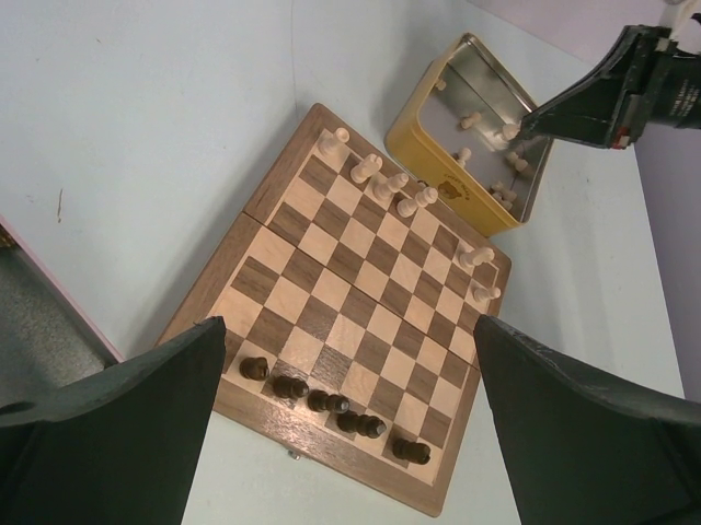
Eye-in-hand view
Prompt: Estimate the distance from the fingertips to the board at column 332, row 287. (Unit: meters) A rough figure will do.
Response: My estimate: 0.23 m.

